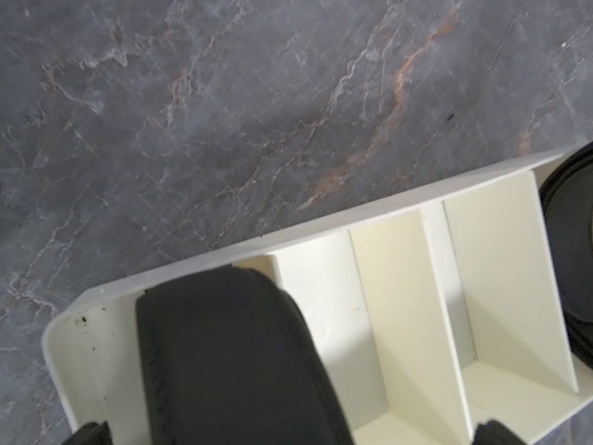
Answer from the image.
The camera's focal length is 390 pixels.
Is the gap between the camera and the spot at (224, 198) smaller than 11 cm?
Nope.
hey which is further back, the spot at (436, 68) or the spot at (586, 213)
spot at (436, 68)
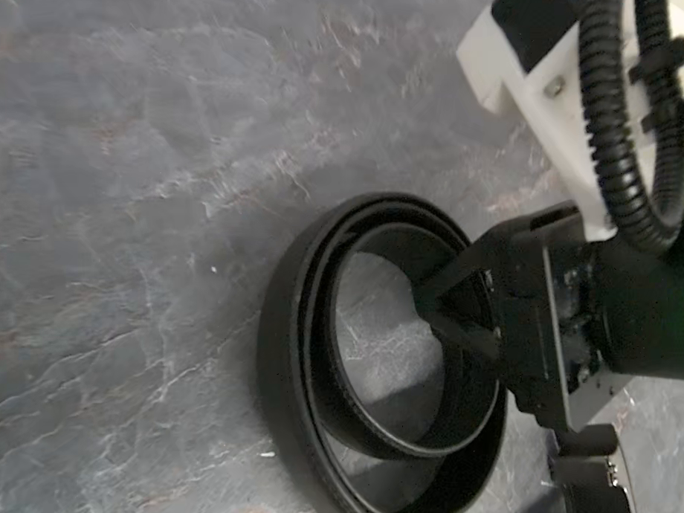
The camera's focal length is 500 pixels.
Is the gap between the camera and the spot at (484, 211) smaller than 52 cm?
Yep.
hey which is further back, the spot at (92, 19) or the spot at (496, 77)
spot at (92, 19)
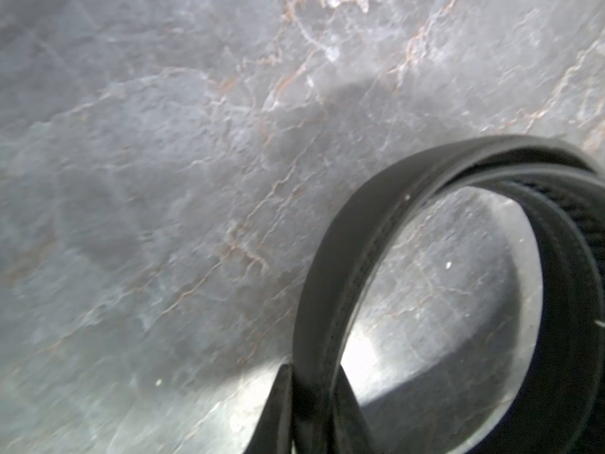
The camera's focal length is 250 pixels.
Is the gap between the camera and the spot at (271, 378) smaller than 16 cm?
Yep.
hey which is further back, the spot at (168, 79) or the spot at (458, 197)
spot at (458, 197)
